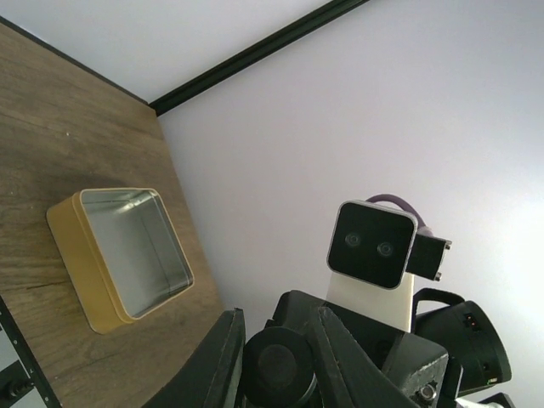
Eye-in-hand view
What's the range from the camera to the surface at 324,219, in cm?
It's roughly 76.8 cm from the lens.

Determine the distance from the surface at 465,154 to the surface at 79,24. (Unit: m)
About 0.796 m.

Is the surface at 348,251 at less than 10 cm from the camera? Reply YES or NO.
NO

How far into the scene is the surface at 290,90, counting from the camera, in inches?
It's 32.1 in away.

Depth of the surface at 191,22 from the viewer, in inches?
Around 26.7 in.

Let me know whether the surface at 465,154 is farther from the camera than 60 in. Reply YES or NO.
NO

